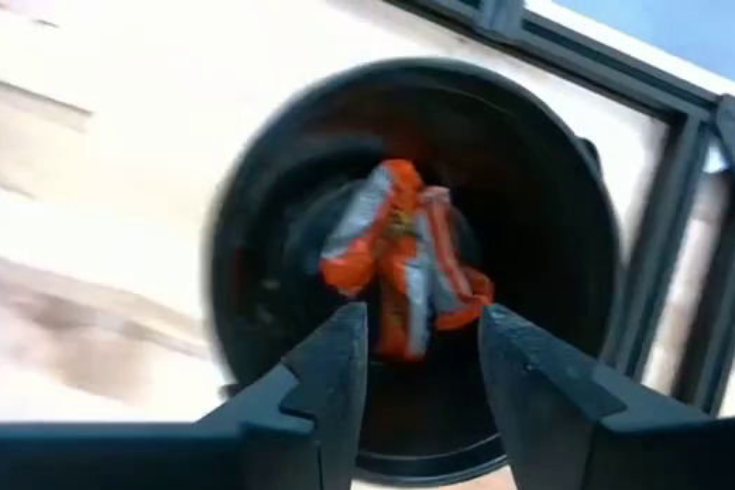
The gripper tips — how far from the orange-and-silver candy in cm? 13.0
